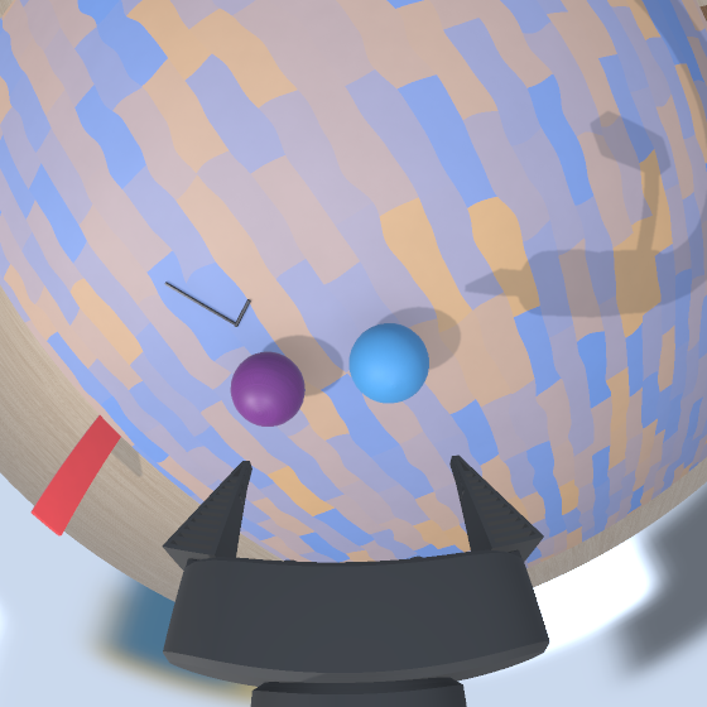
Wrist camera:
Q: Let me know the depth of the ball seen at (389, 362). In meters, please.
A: Estimated at 0.244 m.
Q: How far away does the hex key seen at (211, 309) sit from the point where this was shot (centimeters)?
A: 28.3 cm.
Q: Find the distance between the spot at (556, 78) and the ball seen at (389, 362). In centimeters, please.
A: Roughly 28.9 cm.
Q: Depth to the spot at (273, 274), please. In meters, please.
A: 0.272 m or so.
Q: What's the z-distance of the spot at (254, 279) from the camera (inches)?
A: Estimated at 10.8 in.
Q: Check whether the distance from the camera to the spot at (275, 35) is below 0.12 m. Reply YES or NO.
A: NO.
